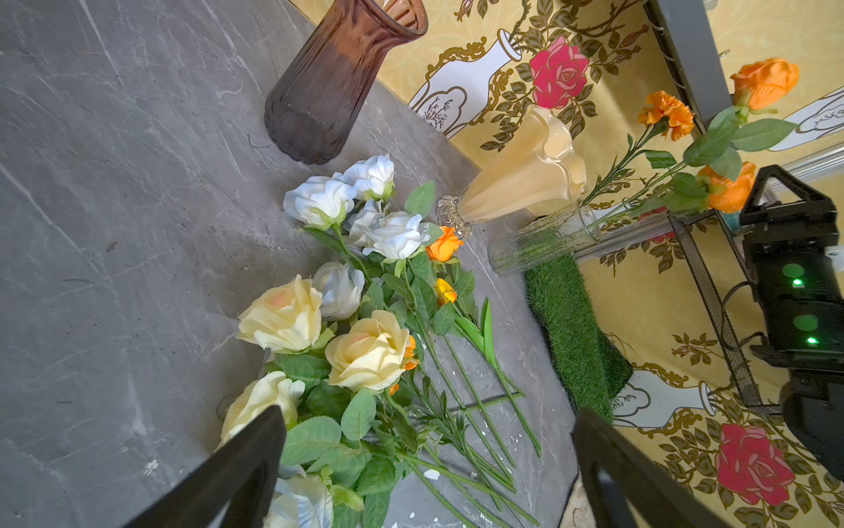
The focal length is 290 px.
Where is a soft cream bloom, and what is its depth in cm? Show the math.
Position in the image: (282, 320)
Opposite edges: (243, 312), (320, 315)
Span in pixels = sqrt((320 - 243)**2 + (315 - 312)**2) = 77 px
Physical span ~ 6.2 cm
Depth = focal length * physical span / span in pixels = 290 * 6.2 / 77 = 23.4 cm
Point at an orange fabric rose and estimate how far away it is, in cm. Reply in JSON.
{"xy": [666, 105], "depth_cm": 41.9}
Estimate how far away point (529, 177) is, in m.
0.41
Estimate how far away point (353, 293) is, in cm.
32.0
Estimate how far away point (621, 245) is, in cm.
91.0
